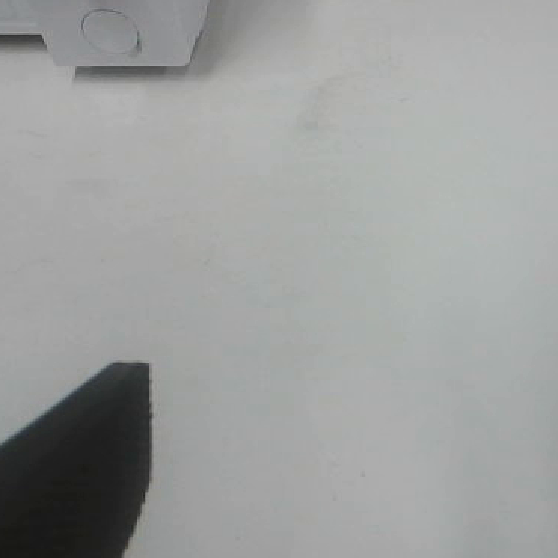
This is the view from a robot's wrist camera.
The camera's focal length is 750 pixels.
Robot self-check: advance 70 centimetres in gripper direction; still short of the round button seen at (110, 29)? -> no
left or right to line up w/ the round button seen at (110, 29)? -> left
